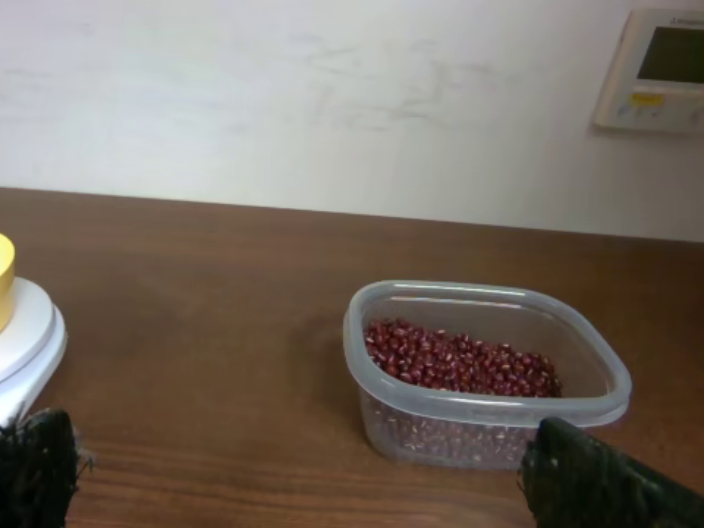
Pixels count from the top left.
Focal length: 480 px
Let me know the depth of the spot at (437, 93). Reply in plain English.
Maybe 56.9 centimetres.
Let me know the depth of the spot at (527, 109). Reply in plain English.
Maybe 58.6 centimetres.
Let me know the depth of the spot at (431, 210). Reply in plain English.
Maybe 64.4 centimetres.
